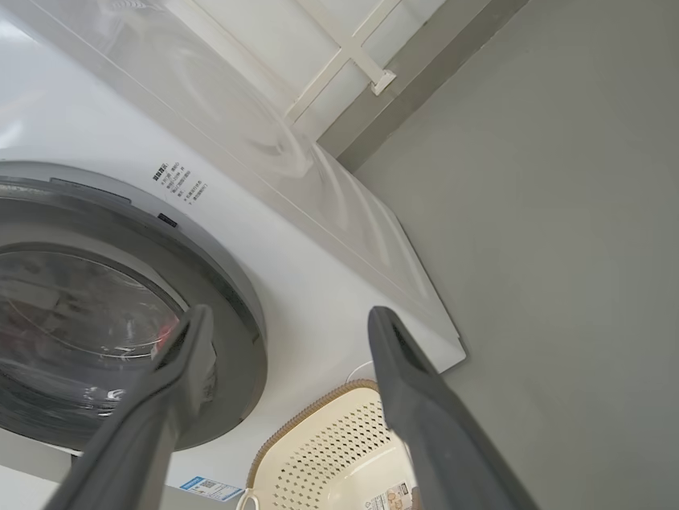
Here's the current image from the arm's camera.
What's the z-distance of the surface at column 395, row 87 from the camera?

1106 mm from the camera.

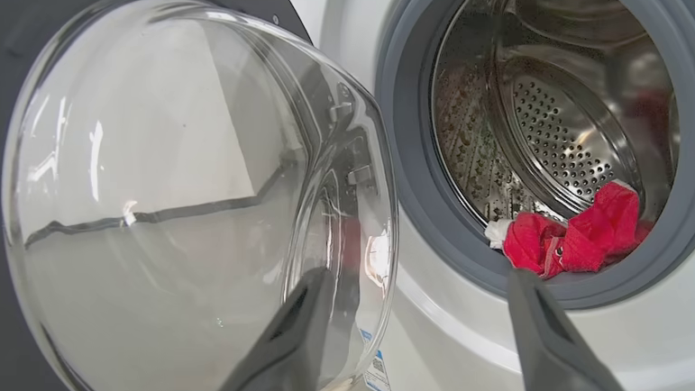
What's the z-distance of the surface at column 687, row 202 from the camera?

276 mm from the camera.

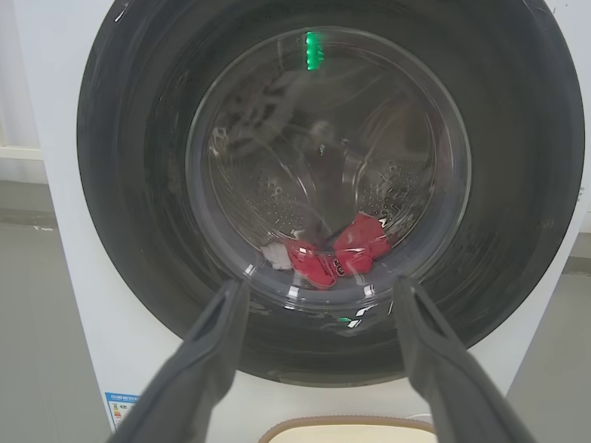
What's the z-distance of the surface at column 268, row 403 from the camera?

521 mm from the camera.

